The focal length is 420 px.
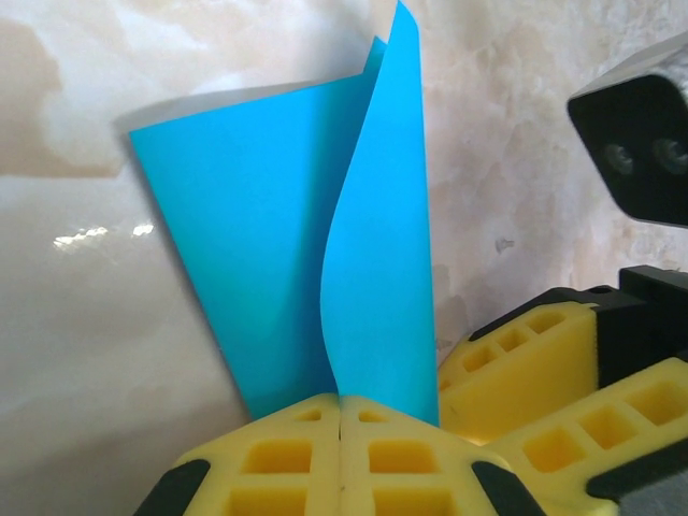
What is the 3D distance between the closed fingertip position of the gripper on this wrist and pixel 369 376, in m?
0.011

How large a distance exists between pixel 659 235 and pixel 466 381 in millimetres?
317

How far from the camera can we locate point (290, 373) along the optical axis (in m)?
0.090

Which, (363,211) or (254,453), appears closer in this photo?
(254,453)

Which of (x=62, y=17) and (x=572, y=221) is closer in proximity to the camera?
(x=62, y=17)

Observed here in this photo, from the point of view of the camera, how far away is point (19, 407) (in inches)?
2.48

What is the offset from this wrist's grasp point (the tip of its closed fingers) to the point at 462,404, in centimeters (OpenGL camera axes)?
(3.4, -0.5, -2.3)

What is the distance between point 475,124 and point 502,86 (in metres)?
0.026

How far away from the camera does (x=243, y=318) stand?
85 mm

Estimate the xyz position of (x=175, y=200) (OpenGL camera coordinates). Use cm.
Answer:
(-2.9, 1.1, -7.6)

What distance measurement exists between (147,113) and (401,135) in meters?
0.058

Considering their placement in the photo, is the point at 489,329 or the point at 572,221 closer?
the point at 489,329

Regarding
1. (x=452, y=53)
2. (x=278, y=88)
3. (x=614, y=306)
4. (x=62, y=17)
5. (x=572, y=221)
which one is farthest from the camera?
(x=572, y=221)

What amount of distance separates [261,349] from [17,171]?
5.1 centimetres

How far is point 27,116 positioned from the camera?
62 millimetres

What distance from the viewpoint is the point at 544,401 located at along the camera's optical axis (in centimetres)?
11.7

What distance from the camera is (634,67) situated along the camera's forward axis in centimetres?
9.7

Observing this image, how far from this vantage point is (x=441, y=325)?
0.137 m

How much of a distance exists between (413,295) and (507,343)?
0.138ft

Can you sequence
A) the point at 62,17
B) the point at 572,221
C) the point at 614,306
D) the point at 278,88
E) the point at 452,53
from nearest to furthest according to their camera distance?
the point at 62,17
the point at 278,88
the point at 614,306
the point at 452,53
the point at 572,221

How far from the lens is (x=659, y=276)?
11.5 centimetres

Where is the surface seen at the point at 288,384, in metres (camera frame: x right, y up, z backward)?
(-0.010, -0.026, -0.090)

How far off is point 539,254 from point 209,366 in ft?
0.508

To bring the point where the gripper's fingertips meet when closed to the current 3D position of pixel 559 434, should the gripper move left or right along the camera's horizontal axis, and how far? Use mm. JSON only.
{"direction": "right", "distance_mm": 44}

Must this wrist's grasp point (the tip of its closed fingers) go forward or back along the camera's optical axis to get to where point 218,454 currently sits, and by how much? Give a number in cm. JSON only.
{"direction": "back", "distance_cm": 2.9}

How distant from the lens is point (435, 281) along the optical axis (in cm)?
13.4

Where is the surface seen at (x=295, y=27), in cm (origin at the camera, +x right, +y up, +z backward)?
(-0.9, 5.3, -9.4)
